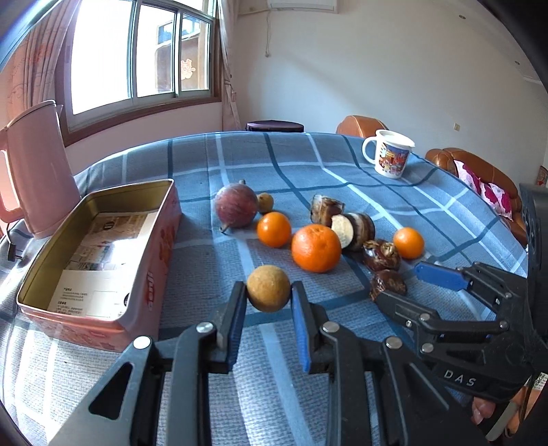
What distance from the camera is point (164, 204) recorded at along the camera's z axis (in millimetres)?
192

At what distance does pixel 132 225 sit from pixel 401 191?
48.2 cm

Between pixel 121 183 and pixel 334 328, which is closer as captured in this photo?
pixel 334 328

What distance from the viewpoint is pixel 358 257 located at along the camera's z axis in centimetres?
20.9

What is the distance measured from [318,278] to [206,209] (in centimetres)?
17.2

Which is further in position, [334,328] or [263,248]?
[263,248]

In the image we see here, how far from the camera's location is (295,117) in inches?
86.55

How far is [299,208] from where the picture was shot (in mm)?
283

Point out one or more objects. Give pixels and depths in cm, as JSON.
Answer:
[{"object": "open tin", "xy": [102, 254], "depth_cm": 18.9}]

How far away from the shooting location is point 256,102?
2171 millimetres

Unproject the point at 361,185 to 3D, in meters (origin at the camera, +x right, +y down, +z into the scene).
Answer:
(0.175, -0.092, 0.360)

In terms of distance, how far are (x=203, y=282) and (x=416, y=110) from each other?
2808 mm

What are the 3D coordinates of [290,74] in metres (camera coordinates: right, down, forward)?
(0.255, -1.842, 1.884)

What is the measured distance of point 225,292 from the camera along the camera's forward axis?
0.17 metres

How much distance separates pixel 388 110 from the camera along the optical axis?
5.994ft

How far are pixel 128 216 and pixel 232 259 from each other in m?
0.18

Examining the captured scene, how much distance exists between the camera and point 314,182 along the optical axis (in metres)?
0.35

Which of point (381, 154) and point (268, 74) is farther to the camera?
point (268, 74)
